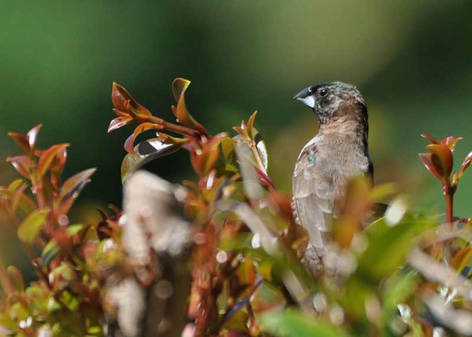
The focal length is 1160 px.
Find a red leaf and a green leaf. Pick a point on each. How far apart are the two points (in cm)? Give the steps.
Red leaf: pixel (183, 106), depth ≈ 39.7 cm
Green leaf: pixel (390, 245), depth ≈ 32.0 cm
Gap across the image ≈ 7.4 cm
Depth gap = 39.7 − 32.0 = 7.7 cm
Total distance = √(gap across the image² + depth gap²) = √(7.4² + 7.7²) = 10.7 cm
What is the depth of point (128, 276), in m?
0.338
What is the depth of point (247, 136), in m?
0.426
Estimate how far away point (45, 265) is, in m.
0.359
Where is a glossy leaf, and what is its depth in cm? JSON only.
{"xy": [146, 155], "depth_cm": 40.0}
